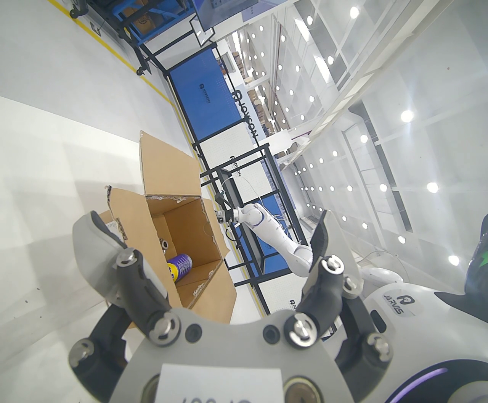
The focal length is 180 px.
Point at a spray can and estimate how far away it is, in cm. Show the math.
Position in the image: (180, 265)
Endpoints: (175, 256), (185, 275)
Span in the image = sqrt((185 - 175)^2 + (275 - 256)^2) = 21 px
Physical span: about 6.1 cm
Depth = focal length * physical span / span in the image = 180 * 6.1 / 21 = 52.3 cm
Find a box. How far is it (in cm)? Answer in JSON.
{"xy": [183, 213], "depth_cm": 63.9}
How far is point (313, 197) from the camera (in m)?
6.271
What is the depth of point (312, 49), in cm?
407.8
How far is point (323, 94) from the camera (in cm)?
449.6
